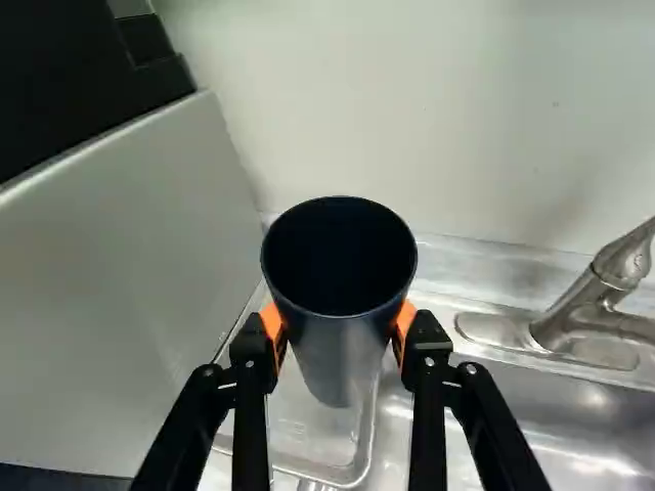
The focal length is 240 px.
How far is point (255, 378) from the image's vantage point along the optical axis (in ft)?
0.376

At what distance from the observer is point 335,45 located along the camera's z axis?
27.7cm

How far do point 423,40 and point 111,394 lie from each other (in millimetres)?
462

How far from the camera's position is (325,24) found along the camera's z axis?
0.265m

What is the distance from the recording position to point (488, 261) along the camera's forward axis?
40.5 centimetres

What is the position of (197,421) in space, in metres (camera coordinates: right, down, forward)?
(-0.058, 0.069, 0.100)

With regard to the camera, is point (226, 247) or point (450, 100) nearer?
point (450, 100)

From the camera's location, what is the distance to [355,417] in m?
0.318

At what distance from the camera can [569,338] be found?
1.074 feet

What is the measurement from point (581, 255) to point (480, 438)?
436mm

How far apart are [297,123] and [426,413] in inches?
14.57

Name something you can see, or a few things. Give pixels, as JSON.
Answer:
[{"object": "dark cup", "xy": [340, 353]}]

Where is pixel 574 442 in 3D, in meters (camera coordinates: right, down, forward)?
(0.308, 0.242, 0.303)

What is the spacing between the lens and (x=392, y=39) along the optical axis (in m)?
0.260

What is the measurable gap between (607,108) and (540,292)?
278 mm

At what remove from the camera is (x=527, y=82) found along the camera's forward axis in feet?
0.836

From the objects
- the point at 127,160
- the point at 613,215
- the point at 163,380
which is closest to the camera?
the point at 127,160

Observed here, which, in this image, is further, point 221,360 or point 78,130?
point 221,360
